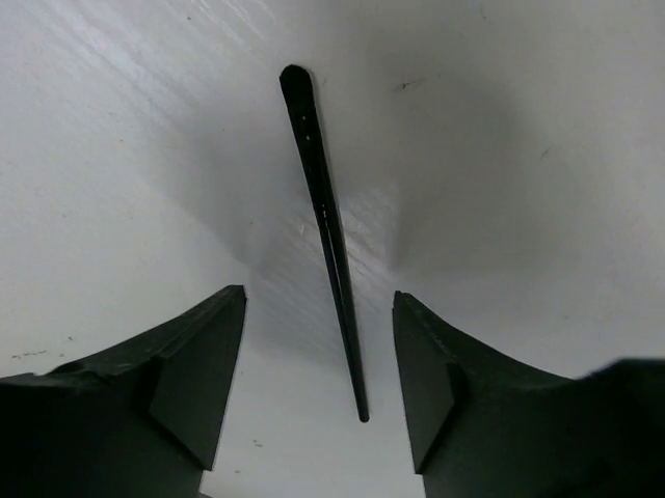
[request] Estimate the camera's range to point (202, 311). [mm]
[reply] Depth: 114 millimeters.
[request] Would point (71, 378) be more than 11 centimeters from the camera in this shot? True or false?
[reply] false
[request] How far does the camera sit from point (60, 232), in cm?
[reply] About 15.2 centimeters from the camera.
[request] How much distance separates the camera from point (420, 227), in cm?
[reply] Approximately 14.5 centimeters.
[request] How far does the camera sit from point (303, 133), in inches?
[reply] Looks like 4.9 inches.
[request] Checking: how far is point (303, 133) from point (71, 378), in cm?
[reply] roughly 8.9 centimeters
